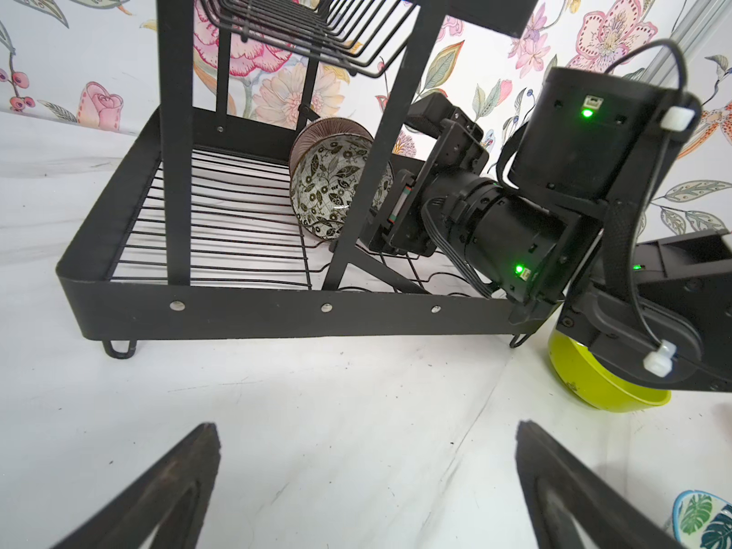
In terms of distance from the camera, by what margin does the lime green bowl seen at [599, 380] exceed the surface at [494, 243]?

Estimated 0.094m.

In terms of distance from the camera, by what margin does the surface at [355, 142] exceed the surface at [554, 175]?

Estimated 0.156m.

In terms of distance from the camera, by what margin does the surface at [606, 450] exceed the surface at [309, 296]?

Estimated 0.074m.

